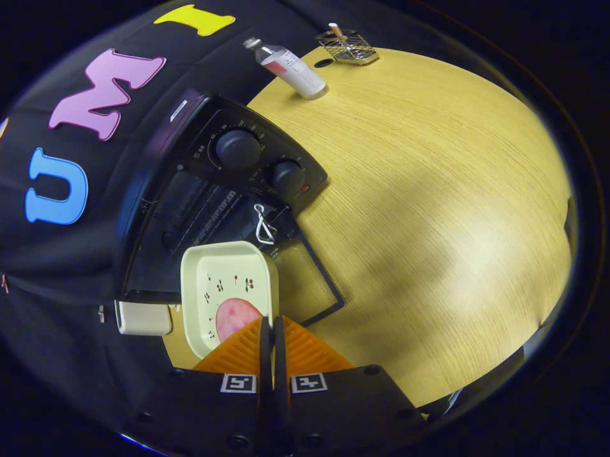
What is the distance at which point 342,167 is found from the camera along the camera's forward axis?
0.895ft

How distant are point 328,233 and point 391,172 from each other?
0.118 meters

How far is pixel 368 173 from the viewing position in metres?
0.247

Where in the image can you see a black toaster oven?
[215,197]

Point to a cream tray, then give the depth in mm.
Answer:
(230, 279), 180 mm

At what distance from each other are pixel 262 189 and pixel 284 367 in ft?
0.596

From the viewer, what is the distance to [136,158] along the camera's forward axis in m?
0.470

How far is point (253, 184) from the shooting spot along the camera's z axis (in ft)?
0.636

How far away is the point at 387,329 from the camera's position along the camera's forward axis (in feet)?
0.628

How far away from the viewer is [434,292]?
174mm

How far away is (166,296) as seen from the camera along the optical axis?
0.901 feet

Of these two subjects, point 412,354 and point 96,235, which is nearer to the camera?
point 412,354

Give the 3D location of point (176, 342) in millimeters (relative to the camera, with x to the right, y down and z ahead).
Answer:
(-351, 376, 422)

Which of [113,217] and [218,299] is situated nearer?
[218,299]

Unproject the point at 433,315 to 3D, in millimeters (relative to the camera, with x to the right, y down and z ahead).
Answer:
(138, 99, 167)

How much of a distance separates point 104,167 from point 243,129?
25.90 inches

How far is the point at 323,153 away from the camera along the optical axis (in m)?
0.297

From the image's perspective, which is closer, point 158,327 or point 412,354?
point 412,354

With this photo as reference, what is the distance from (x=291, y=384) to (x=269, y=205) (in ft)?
0.677
